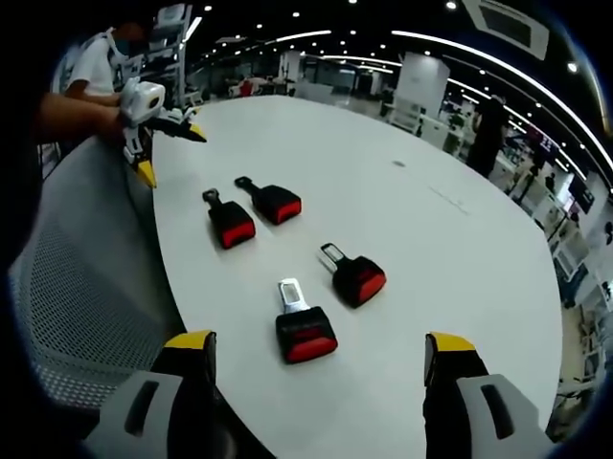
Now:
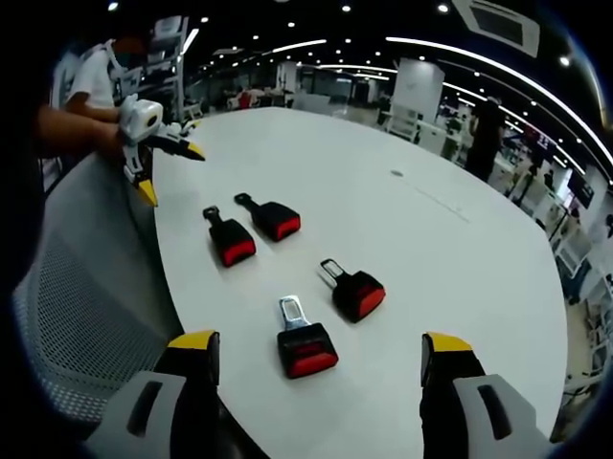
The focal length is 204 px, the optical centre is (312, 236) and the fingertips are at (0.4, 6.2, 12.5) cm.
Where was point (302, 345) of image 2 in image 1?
[301, 329]
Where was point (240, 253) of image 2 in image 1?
[240, 236]
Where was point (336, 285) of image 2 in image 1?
[336, 269]
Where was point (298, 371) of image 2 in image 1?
[296, 356]
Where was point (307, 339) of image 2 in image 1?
[306, 324]
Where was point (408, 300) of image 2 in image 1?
[408, 288]
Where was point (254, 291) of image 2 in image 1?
[252, 273]
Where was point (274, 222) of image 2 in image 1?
[275, 205]
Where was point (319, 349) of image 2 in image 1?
[318, 334]
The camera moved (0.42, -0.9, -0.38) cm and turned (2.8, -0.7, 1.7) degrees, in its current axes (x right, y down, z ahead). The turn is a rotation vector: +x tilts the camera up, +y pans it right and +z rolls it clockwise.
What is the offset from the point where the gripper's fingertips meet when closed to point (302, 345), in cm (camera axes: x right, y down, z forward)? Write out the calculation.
Match in image 1: (301, 329)
Lens distortion: small
With the camera's turn undone = (301, 329) rotated by (-2.8, 0.7, -1.7) degrees = (306, 342)
Shift in x = 306 - 302 = 4 px, too small to triangulate
Depth by eye ~ 17.4 cm
Right of the camera ~ -1.0 cm
Down from the camera ~ 10.4 cm
Offset = (right, down, depth) - fingertips = (-1.0, 10.4, 17.4) - (0.4, 6.2, 12.5) = (-1.4, 4.2, 4.9) cm
Between the fingers? no
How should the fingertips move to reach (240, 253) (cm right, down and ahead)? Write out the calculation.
Match in image 1: (240, 236)
Lens distortion: small
With the camera's turn undone = (240, 236) rotated by (-2.8, 0.7, -1.7) degrees = (243, 248)
Shift in y = 248 - 253 = -5 px, too small to triangulate
Depth by eye ~ 26.2 cm
Right of the camera ~ -9.7 cm
Down from the camera ~ 2.3 cm
Offset = (right, down, depth) - fingertips = (-9.7, 2.3, 26.2) - (0.4, 6.2, 12.5) = (-10.1, -3.9, 13.7) cm
Between the fingers? no
